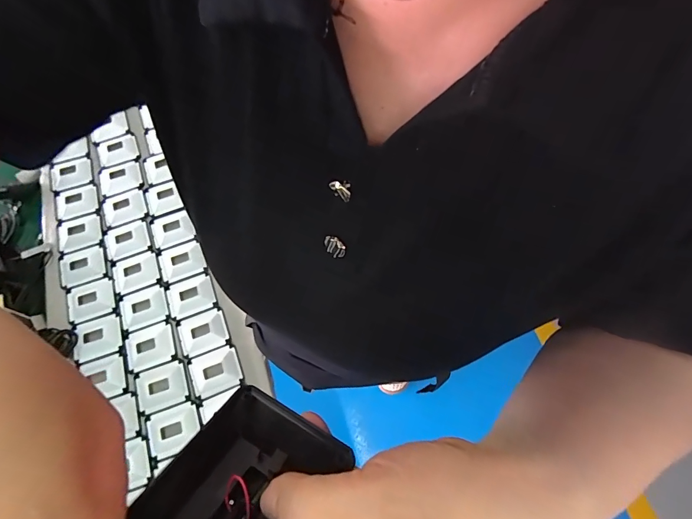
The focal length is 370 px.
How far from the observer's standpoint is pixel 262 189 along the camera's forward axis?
0.209 m

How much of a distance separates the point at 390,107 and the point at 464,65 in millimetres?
36

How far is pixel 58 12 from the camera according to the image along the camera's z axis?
0.176 metres

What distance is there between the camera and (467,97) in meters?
0.135

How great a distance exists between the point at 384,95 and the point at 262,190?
0.280 feet

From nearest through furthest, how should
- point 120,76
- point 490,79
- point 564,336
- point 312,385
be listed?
point 490,79
point 120,76
point 564,336
point 312,385

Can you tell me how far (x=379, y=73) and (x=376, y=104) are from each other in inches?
0.55

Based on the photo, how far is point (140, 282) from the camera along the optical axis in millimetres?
646

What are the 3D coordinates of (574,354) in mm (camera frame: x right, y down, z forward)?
(135, 56, 217)

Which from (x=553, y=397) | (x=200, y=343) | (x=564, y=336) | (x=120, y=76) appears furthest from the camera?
(x=200, y=343)

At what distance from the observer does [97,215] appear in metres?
0.713

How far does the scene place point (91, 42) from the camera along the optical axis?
7.58 inches

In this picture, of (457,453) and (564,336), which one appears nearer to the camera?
(457,453)

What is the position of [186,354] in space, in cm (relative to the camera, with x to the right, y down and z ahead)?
(-26.3, 15.6, 60.1)

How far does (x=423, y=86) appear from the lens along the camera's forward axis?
0.160 m

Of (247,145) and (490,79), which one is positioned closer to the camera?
(490,79)

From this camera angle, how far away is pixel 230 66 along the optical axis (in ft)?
0.590

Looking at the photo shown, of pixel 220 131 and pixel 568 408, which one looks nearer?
pixel 568 408

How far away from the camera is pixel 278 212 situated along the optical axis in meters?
0.215

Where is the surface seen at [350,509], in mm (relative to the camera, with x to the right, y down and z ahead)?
(1, 81, 119)

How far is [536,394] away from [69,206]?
0.823 meters

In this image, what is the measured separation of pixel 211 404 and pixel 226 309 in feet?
0.496

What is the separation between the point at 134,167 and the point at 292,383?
53.2cm
